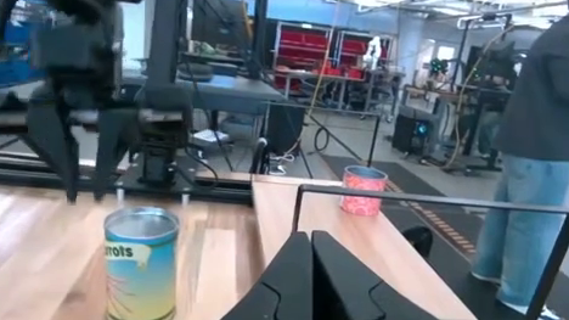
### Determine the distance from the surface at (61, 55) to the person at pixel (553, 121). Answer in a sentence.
From the surface at (61, 55) to the person at pixel (553, 121) it is 185.7cm.

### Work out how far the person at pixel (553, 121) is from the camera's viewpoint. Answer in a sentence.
The distance from the camera to the person at pixel (553, 121) is 165.3cm.

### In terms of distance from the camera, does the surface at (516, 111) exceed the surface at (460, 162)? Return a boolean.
False

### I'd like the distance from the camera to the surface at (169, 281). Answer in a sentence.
By my estimate, the surface at (169, 281) is 35.7cm from the camera.

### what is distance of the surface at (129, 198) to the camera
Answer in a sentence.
The surface at (129, 198) sits 63.8cm from the camera.

